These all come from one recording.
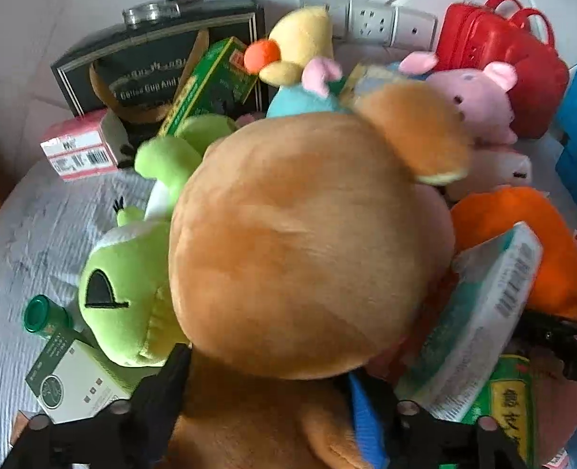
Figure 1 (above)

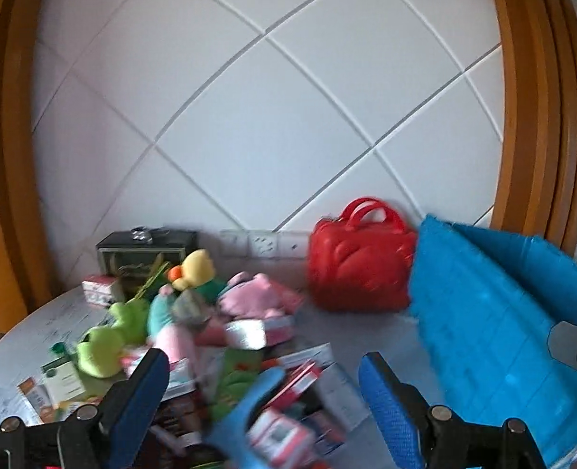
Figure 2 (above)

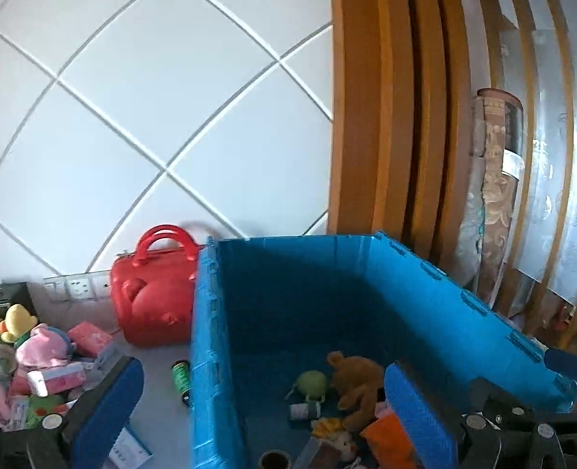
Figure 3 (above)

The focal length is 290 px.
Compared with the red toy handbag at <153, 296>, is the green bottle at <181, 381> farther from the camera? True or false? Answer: False
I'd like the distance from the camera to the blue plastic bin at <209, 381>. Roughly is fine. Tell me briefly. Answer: I'd estimate 22 centimetres.
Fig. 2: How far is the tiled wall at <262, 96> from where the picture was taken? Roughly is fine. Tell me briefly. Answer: 70 centimetres from the camera.
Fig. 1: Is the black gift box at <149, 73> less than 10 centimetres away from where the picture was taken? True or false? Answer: False
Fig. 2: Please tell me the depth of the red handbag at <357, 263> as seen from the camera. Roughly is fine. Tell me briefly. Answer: 68 centimetres from the camera.
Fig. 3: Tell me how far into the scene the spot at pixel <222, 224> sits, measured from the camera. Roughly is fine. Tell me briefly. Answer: Maybe 77 centimetres.
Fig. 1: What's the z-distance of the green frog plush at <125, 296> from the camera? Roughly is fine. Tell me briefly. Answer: That's 13 centimetres.
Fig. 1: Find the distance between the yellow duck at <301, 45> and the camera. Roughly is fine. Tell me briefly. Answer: Close to 25 centimetres.
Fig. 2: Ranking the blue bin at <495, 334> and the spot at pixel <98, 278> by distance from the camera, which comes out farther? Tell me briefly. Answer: Looks like the spot at pixel <98, 278>.
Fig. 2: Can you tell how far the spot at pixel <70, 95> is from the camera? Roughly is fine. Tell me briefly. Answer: 63 centimetres or so.
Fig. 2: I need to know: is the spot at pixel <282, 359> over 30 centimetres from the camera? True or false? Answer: True
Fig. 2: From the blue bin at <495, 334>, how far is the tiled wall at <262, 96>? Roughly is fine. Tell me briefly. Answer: approx 71 centimetres
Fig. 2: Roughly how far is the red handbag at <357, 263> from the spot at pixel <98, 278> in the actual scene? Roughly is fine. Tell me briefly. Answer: Estimated: 68 centimetres.
